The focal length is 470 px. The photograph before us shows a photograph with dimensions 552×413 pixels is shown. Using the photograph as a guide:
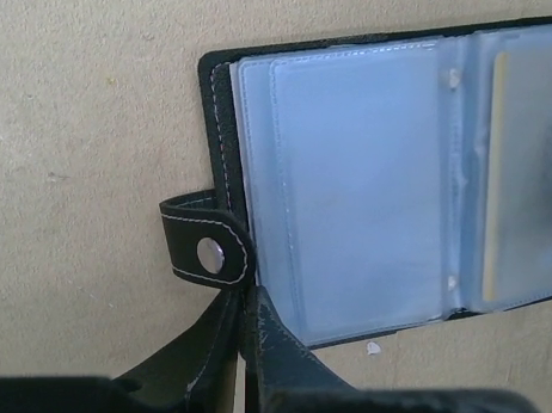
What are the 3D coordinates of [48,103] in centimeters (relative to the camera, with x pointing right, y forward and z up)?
(-6.7, 13.6, 3.0)

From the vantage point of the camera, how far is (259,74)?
13.5 cm

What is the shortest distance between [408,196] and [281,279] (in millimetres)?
50

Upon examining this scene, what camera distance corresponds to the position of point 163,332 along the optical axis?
15.7 centimetres

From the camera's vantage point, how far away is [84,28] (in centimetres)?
13.4

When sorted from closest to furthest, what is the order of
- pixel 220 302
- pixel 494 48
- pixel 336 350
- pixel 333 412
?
pixel 333 412 → pixel 220 302 → pixel 494 48 → pixel 336 350

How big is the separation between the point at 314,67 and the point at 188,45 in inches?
1.52

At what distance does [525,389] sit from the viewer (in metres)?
0.19

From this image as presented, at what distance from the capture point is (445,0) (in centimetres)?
15.2

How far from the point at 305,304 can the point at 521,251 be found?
0.266ft

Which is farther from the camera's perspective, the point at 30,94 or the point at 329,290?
the point at 329,290

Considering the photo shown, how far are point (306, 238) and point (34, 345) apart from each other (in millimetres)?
96

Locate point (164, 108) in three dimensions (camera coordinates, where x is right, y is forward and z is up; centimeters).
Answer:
(-3.4, 14.2, 3.0)

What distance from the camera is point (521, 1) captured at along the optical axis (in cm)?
15.8

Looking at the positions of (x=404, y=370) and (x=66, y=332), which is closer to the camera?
(x=66, y=332)

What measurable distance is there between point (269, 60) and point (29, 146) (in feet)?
0.25

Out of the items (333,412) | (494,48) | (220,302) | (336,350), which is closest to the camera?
(333,412)

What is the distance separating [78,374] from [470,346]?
146 mm

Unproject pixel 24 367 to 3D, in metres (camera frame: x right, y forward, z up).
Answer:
(-0.083, 0.150, -0.053)

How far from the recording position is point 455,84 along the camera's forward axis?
0.488ft

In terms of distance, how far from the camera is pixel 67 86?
13.6 centimetres

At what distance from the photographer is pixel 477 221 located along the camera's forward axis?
0.526 feet

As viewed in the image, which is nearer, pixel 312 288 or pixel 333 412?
pixel 333 412
